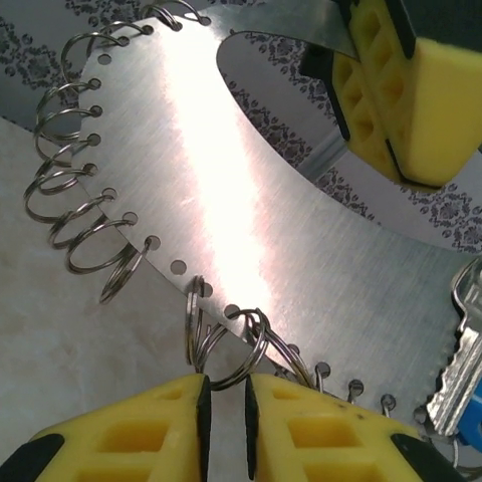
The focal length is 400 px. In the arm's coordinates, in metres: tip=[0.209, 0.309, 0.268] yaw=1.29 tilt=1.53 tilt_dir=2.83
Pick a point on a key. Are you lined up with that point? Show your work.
Key: pixel (474, 342)
Going straight down, the gripper lands: below the image
Error right in the image ≈ 0.062 m
Error up in the image ≈ 0.024 m
Image right, in the arm's axes = (cos(yaw), sin(yaw)) = (cos(1.29), sin(1.29)) = (0.277, 0.961)
Image up, in the arm's axes = (-sin(yaw), cos(yaw)) = (-0.961, 0.277)
Move = error right × image right + error up × image up = 0.062 × (0.277, 0.961) + 0.024 × (-0.961, 0.277) = (-0.006, 0.066) m
New position = tip + move = (0.209, 0.309) + (-0.006, 0.066) = (0.203, 0.375) m
Length of the move = √((-0.006)² + 0.066²) = 0.066 m
Lined up (within 0.02 m)? 0.066 ≥ 0.02, so no
